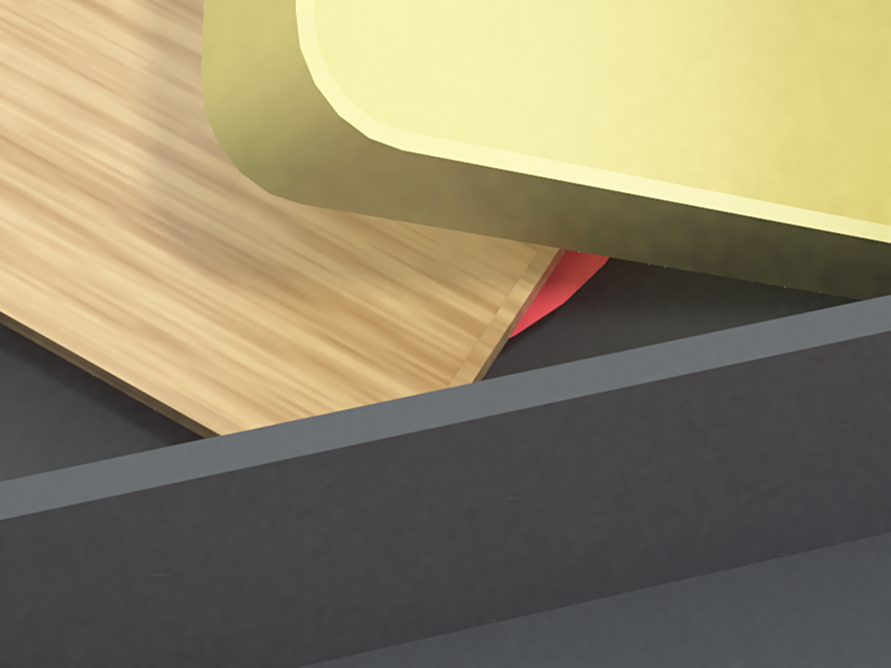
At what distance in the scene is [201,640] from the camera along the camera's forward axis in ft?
2.188

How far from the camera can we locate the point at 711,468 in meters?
0.647

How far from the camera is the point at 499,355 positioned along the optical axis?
768 millimetres

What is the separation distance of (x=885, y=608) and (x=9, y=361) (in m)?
0.321

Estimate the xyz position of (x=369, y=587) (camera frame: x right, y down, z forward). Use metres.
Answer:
(-0.024, 0.080, 0.663)

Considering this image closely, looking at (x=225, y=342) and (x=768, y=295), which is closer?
(x=225, y=342)

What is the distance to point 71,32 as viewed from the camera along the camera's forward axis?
2.593 feet

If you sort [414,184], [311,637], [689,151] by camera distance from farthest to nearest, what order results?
1. [689,151]
2. [311,637]
3. [414,184]

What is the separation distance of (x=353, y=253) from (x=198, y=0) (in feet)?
0.410

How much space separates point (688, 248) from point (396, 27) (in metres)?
0.121

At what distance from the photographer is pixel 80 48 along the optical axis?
2.583ft

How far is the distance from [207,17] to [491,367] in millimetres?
181

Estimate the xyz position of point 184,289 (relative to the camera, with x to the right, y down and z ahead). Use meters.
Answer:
(-0.092, -0.016, 0.741)

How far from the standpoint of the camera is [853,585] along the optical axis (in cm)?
73.5

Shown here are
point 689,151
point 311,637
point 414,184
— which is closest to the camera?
point 414,184

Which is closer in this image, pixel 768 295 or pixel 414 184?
pixel 414 184

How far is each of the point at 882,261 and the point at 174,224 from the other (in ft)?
0.812

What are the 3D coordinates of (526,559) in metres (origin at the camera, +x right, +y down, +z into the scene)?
(0.026, 0.072, 0.677)

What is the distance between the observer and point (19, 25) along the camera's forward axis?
79.1 cm

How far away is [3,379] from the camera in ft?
2.476

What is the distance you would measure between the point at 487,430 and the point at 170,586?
0.112m

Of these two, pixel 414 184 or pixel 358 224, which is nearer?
pixel 414 184

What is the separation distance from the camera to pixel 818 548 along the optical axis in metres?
0.741
